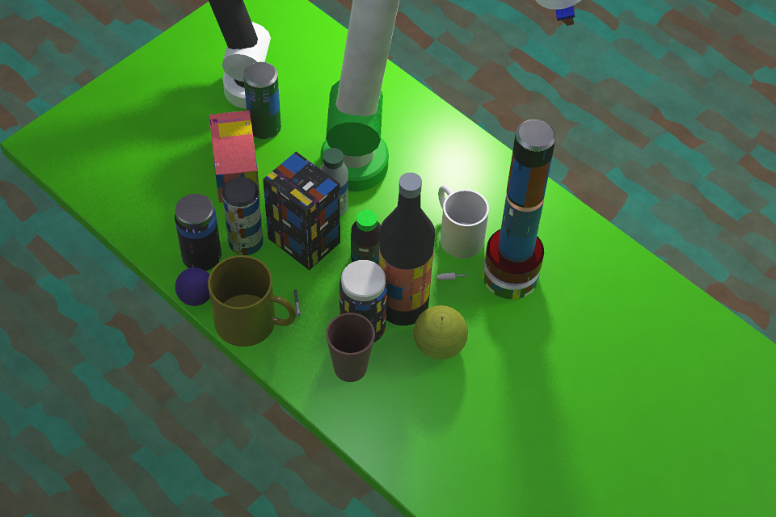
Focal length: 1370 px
How far does the camera sit from the can located at (263,99)?
a: 2.11 m
b: 1.16 m
c: 0.64 m
d: 3.86 m
a
How far does the camera sit from the spot at pixel (187,9)?
a: 13.79 m
b: 6.81 m
c: 27.91 m
d: 3.36 m
d
How far does the camera sit from the mug located at (462,213)?
a: 2.09 m
b: 0.64 m
c: 1.16 m
d: 3.78 m
a
